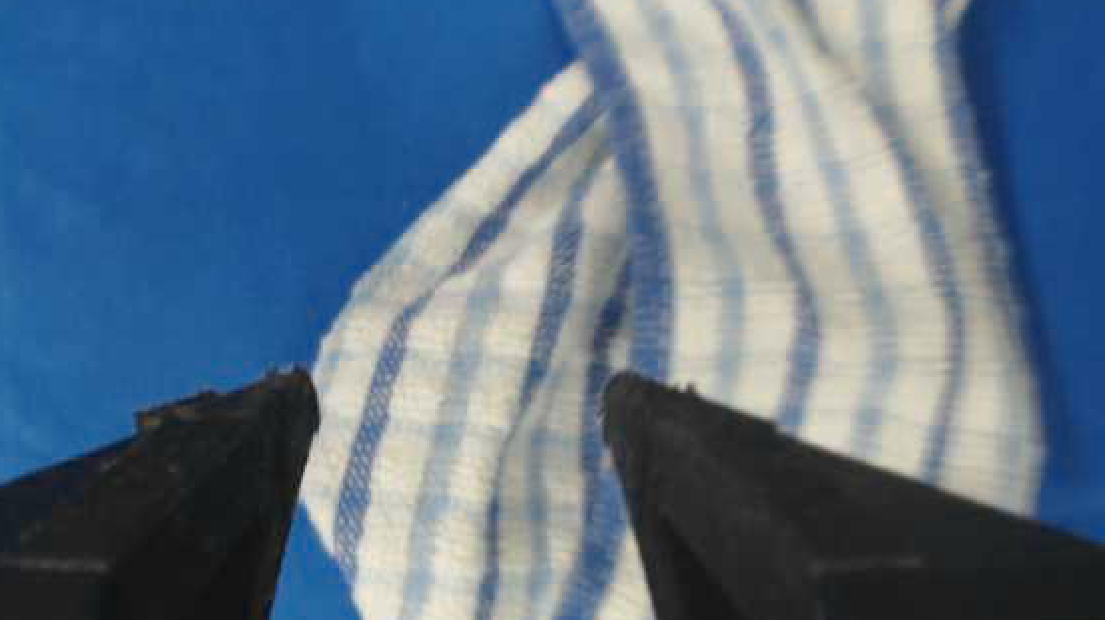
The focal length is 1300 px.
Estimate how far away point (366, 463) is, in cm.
23.6
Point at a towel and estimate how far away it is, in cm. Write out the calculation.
Position in the image: (707, 250)
Edge pixels: (340, 315), (1020, 315)
Apparent span = 1020 − 340 = 680 px
Real span ≈ 12.4 cm
Distance = focal length × real span ÷ apparent span = 1300 × 12.4 ÷ 680 = 23.7 cm
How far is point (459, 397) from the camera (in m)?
0.238
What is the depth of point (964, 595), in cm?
8.0
